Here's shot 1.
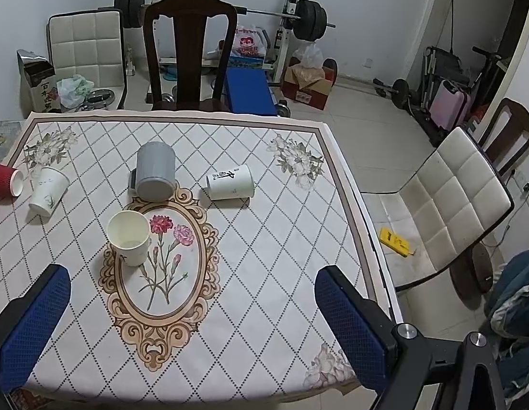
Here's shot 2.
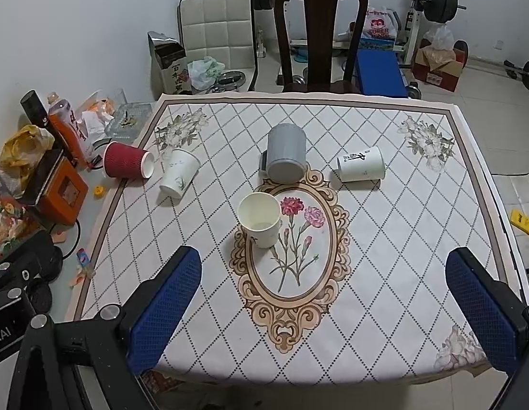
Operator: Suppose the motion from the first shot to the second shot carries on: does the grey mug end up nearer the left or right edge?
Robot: Right
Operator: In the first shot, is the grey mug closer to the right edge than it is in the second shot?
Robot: No
